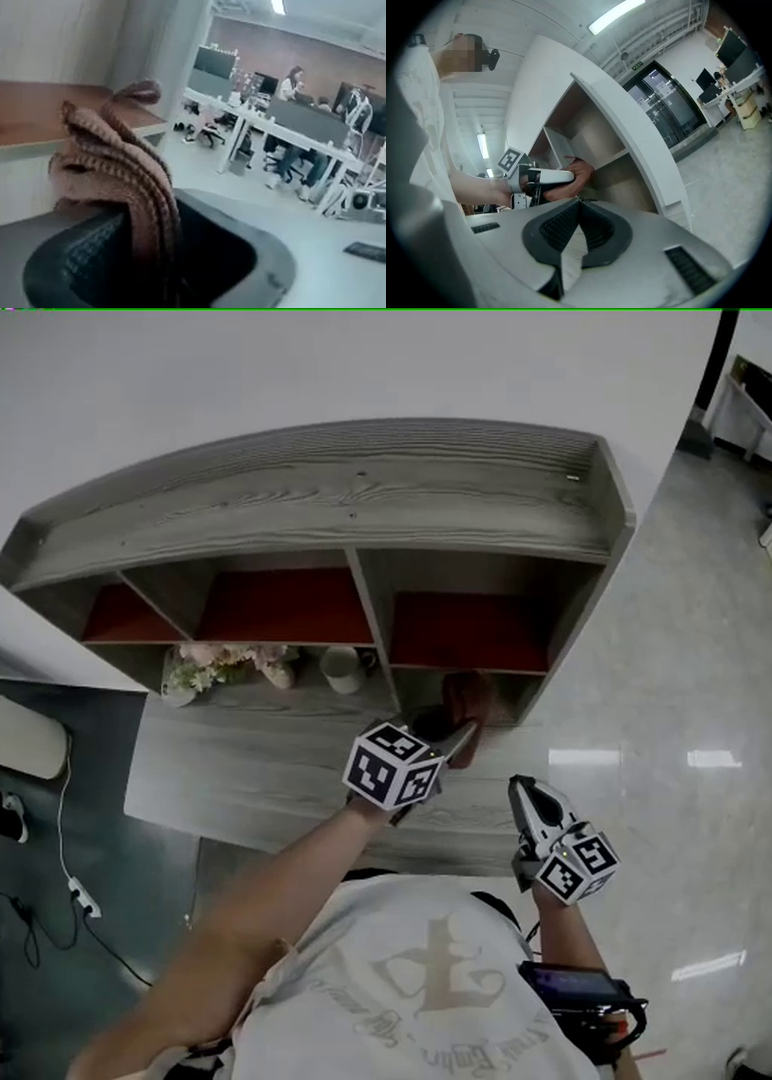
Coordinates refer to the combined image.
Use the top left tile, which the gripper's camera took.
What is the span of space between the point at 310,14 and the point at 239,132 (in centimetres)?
326.9

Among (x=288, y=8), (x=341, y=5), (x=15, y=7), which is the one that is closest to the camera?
(x=15, y=7)

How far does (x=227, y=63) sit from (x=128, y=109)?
7.338 feet

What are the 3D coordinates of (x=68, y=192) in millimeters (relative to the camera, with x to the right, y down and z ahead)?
(-65, 24, 102)

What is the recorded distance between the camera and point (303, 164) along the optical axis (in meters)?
2.865

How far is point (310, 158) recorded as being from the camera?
2635mm

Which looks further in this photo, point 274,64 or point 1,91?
point 274,64

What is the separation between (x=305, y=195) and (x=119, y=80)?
284.1 centimetres

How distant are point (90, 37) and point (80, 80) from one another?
0.209 ft

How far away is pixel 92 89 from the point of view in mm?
249

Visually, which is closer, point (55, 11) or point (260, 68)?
point (55, 11)

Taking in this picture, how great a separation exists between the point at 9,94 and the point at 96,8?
0.511ft

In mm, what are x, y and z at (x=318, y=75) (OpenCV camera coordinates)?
(2635, -1432, 3792)

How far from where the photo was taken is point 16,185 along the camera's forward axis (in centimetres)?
24.9

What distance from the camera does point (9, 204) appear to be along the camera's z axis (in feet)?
0.837

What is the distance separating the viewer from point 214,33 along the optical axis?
426.3 cm

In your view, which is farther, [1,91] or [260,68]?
[260,68]

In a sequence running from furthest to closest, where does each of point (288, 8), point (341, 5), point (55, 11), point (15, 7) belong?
point (288, 8), point (341, 5), point (55, 11), point (15, 7)

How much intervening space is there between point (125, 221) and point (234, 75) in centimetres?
242.3

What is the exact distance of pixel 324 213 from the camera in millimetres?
2366

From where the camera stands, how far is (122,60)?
0.256 meters

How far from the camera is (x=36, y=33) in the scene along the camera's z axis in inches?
6.24

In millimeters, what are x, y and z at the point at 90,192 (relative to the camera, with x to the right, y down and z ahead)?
(-51, 22, 100)
